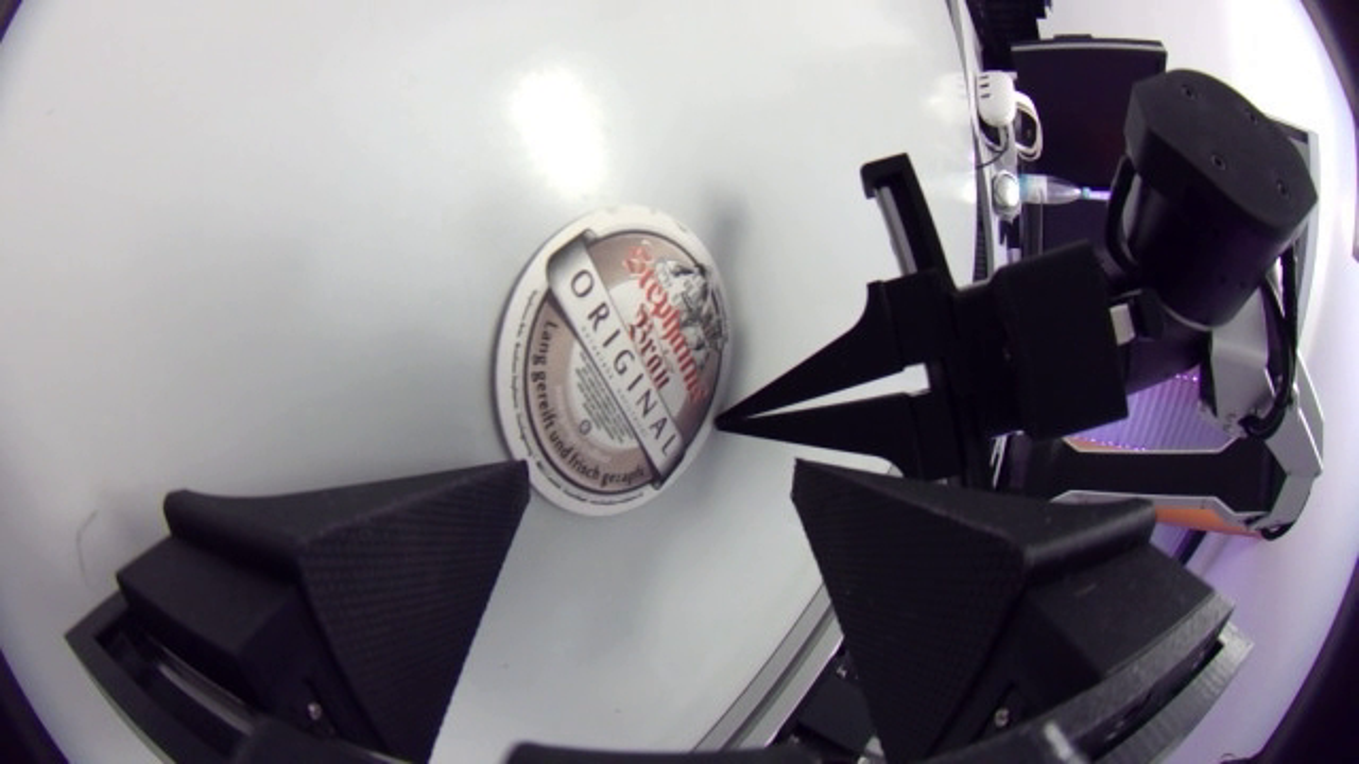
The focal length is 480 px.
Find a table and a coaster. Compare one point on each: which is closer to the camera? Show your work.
Table: pixel (321, 194), depth ≈ 8.3 cm
Coaster: pixel (606, 351), depth ≈ 14.2 cm
Comparison: 8.3 < 14.2
Closer to the camera: table
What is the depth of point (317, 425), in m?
0.09
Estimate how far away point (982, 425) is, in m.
0.13
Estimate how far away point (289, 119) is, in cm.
7.4
